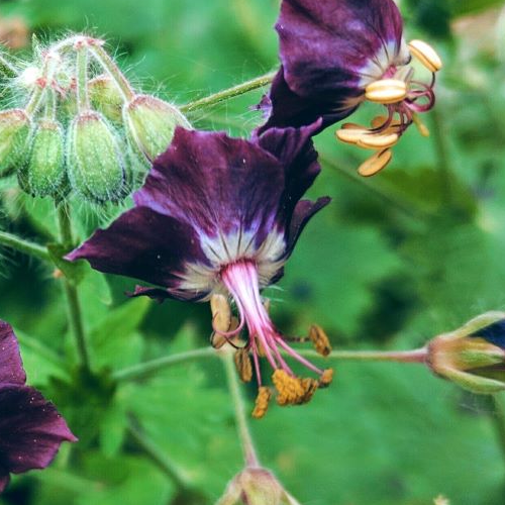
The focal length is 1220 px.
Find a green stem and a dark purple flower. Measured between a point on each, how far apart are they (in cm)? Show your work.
Green stem: pixel (227, 94), depth ~ 11.0 cm
Dark purple flower: pixel (220, 234), depth ~ 10.6 cm
Gap in the image plane ~ 1.3 cm
Depth gap = 11.0 - 10.6 = 0.4 cm
Distance = sqrt(gap in the image plane**2 + depth gap**2) = sqrt(1.3**2 + 0.4**2) = 1.4 cm
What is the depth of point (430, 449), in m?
0.164
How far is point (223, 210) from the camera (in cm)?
10.4
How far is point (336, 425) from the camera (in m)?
0.161
